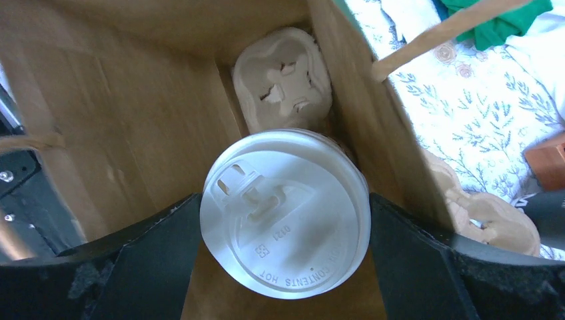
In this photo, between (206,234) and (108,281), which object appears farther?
(206,234)

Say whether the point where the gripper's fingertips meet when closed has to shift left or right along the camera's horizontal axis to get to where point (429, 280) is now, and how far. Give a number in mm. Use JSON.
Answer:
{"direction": "right", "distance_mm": 42}

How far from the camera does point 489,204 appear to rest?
0.348 m

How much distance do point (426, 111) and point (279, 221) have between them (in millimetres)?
359

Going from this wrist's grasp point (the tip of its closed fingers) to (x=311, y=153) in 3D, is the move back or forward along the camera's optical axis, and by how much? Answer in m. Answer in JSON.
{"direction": "back", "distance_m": 0.022}

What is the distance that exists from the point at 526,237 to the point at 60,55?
1.516ft

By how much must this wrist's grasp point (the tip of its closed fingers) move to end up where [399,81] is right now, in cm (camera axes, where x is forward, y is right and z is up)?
(27.0, 16.8, 13.8)

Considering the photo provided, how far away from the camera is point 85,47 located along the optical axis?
5.80 inches

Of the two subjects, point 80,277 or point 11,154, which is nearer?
point 80,277

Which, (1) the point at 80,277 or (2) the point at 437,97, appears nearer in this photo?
(1) the point at 80,277

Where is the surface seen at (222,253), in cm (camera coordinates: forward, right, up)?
(14.4, -3.1, -4.5)

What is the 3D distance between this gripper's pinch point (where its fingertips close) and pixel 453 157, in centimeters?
34.8

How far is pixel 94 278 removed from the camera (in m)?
0.065

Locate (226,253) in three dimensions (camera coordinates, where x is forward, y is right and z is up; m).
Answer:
(0.144, -0.029, -0.045)

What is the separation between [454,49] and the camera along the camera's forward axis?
1.411ft

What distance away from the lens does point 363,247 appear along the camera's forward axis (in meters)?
0.134

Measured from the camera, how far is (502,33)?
0.370 meters

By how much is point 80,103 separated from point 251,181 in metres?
0.093

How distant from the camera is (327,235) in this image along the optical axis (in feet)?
0.438

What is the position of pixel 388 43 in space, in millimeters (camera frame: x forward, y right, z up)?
(429, 154, 179)

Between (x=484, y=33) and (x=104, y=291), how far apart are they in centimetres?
46.7

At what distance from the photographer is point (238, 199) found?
0.451 ft

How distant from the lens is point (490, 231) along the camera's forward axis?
37.1 cm

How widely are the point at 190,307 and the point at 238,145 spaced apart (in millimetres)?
102

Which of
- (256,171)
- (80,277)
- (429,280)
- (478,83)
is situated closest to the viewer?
(80,277)

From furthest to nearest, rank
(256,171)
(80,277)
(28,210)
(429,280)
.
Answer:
(28,210) → (256,171) → (429,280) → (80,277)

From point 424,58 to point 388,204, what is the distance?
1.264 ft
